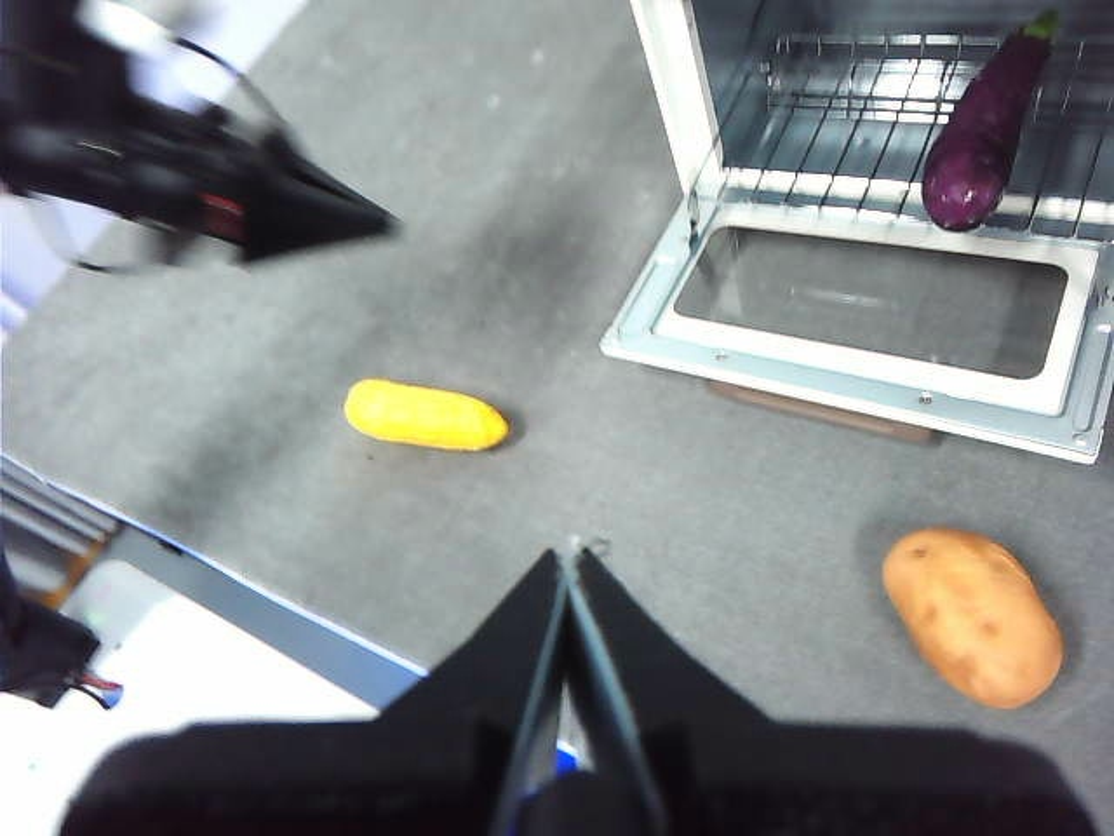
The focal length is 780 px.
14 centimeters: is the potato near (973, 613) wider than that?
no
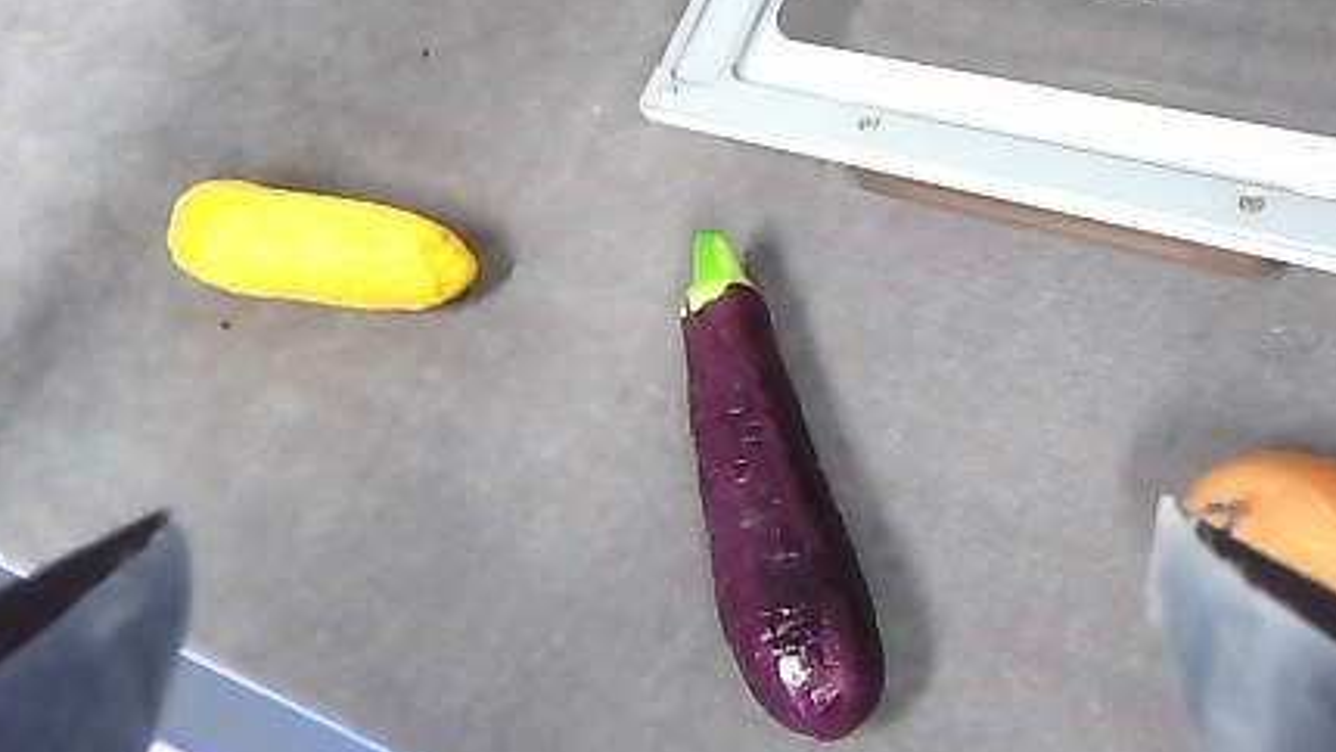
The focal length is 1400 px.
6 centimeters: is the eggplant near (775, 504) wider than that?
no
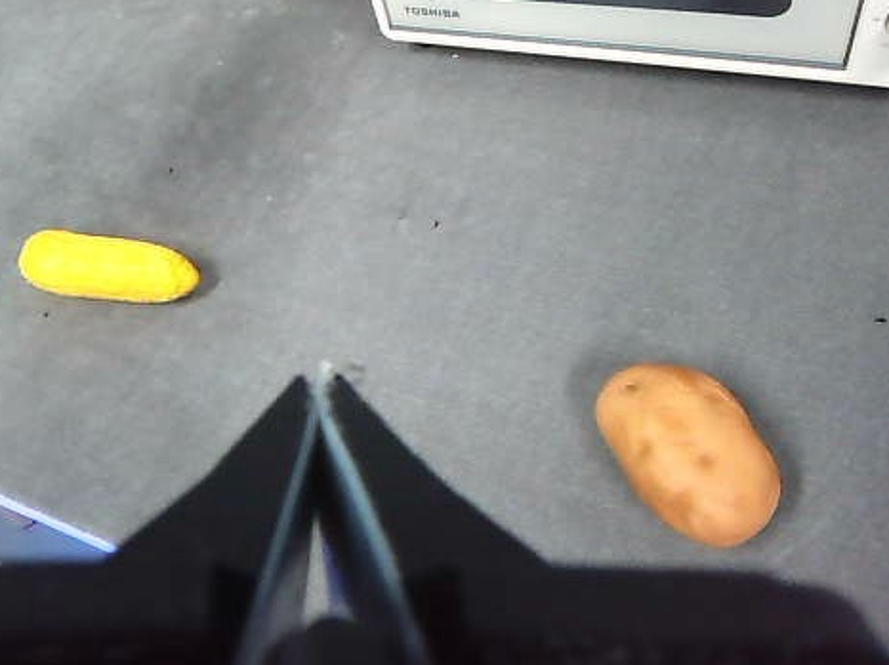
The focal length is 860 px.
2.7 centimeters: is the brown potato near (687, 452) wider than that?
yes
